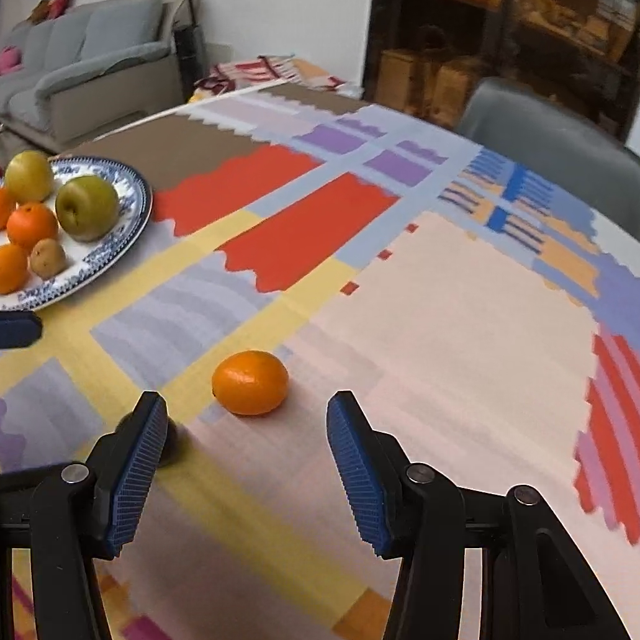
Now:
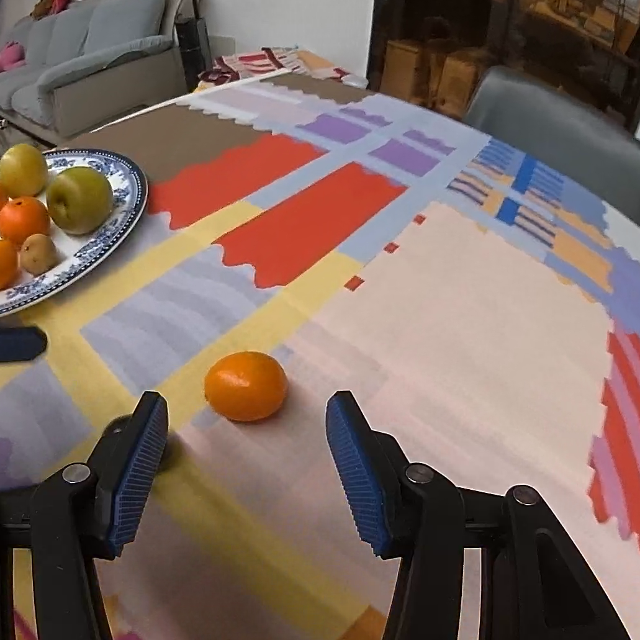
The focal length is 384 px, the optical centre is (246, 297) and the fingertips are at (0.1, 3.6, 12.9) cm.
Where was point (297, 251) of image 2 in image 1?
[296, 257]
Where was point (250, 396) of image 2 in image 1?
[254, 391]
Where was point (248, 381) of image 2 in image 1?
[253, 377]
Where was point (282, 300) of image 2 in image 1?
[282, 303]
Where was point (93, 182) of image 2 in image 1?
[100, 191]
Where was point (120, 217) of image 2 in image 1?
[127, 224]
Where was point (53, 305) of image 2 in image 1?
[63, 308]
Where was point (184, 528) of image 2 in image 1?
[192, 516]
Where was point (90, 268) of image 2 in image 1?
[99, 273]
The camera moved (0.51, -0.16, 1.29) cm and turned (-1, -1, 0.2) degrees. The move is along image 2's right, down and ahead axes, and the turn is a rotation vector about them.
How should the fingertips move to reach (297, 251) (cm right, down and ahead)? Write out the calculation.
Same point in image 1: (296, 257)
Lens distortion: small
Without the rotation = (296, 257) rotated by (1, 1, -0.2) degrees = (303, 250)
Disparity in x = 303 − 297 = 6 px, too small to triangulate
Estimated depth ≈ 24.5 cm
Right of the camera = (x − centre x) × depth ÷ focal length = (297 − 246) × 24.5 ÷ 384 = 3.3 cm
Down from the camera = (y − centre y) × depth ÷ focal length = (251 − 297) × 24.5 ÷ 384 = -2.9 cm
Offset = (right, down, depth) − fingertips = (3.3, -2.9, 24.5) − (0.1, 3.6, 12.9) = (3.2, -6.5, 11.6) cm
Between the fingers? no
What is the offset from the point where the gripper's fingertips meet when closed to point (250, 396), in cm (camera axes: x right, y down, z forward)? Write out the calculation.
Same point in image 1: (254, 391)
Lens distortion: small
Without the rotation = (254, 391) rotated by (1, 1, -0.2) degrees = (261, 384)
Disparity in y = 384 − 396 = -12 px
Pixels from centre = 384 − 297 = 87 px
Depth = (focal length × move down − pixels from centre × move ahead) ÷ disparity = (384 × (-0.16) − 87 × 1.29) ÷ (-12) = (-61.44 − 112.23) ÷ (-12) = -173.67 ÷ (-12) = 14.5 cm
Right of the camera = (x − centre x) × depth ÷ focal length = (250 − 246) × 14.5 ÷ 384 = 0.2 cm
Down from the camera = (y − centre y) × depth ÷ focal length = (396 − 297) × 14.5 ÷ 384 = 3.7 cm
Offset = (right, down, depth) − fingertips = (0.2, 3.7, 14.5) − (0.1, 3.6, 12.9) = (0.1, 0.1, 1.6) cm
Between the fingers? maybe
